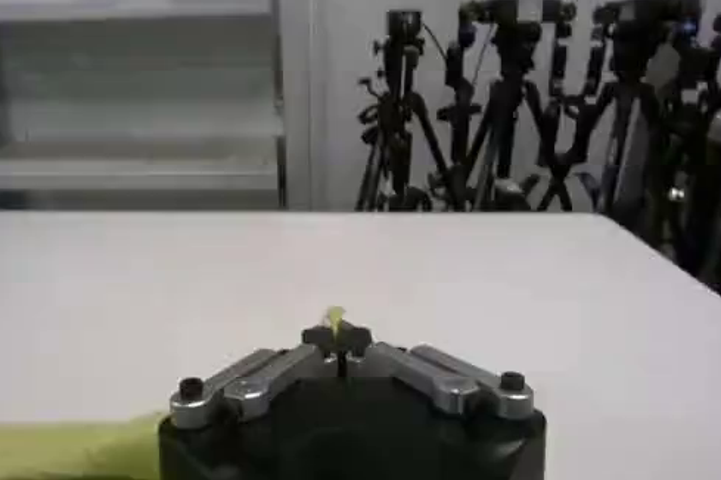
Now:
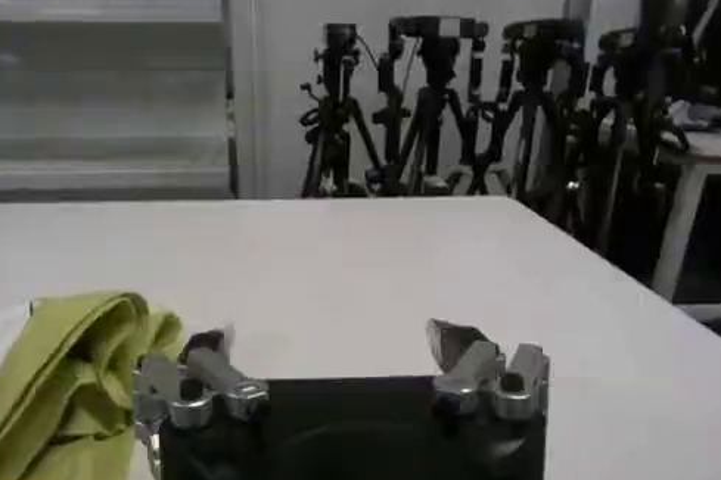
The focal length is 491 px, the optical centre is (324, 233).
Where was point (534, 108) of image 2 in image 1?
[630, 101]
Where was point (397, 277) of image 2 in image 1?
[453, 325]
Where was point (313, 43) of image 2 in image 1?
[373, 33]
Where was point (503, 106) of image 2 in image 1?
[591, 100]
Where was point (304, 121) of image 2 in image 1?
[363, 118]
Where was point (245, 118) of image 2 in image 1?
[297, 118]
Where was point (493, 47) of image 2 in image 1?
[580, 32]
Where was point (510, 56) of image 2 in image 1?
[602, 42]
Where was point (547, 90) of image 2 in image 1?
[646, 81]
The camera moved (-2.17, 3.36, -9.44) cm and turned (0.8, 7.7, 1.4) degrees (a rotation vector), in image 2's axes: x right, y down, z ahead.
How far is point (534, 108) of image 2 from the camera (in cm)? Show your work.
In image 1: (630, 101)
Lens distortion: small
With the camera's turn undone = (630, 101) rotated by (-0.8, -7.7, -1.4) degrees = (541, 111)
Disparity in x = 541 - 534 = 7 px, too small to triangulate
Depth ≈ 130.0 cm
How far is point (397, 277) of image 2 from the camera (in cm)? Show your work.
In image 1: (453, 325)
Lens distortion: small
With the camera's turn undone = (453, 325) rotated by (-0.8, -7.7, -1.4) degrees = (387, 327)
Disparity in y = 327 - 277 = 50 px
Pixels from centre = 327 - 233 = 94 px
Depth = (focal length * move down - pixels from centre * move ahead) / disparity = (491 * 3.36 - 94 * (-9.44)) / 50 = (1649.76 - (-887.36)) / 50 = 2537.12 / 50 = 50.7 cm
